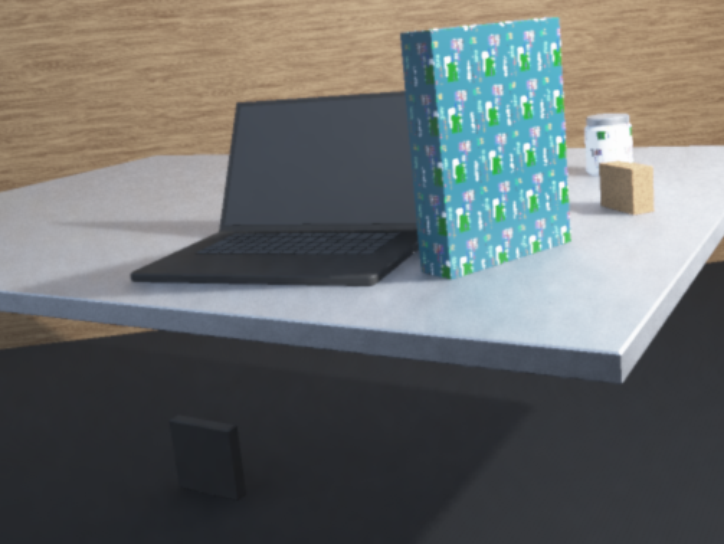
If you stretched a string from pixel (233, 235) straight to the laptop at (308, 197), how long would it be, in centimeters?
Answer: roughly 12 cm
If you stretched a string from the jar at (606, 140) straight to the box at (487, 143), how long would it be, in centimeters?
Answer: roughly 58 cm
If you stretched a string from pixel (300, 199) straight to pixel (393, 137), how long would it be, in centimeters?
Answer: roughly 17 cm
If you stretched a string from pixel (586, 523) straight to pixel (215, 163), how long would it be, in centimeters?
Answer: roughly 126 cm
